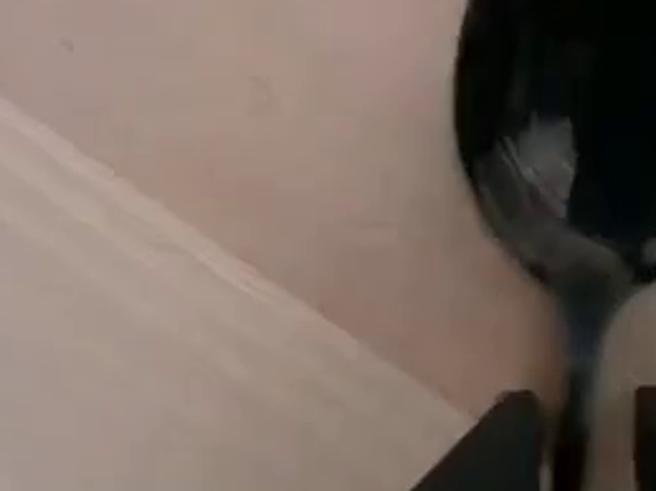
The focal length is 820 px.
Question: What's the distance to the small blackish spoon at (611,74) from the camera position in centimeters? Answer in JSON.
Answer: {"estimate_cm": 8}

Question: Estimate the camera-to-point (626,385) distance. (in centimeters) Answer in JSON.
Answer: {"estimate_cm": 9}

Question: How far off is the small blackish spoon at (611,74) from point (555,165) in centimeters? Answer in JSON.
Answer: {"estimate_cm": 1}

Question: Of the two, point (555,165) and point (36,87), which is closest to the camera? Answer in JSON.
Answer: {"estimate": "point (555,165)"}

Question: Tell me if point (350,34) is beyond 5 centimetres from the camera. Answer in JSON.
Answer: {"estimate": true}

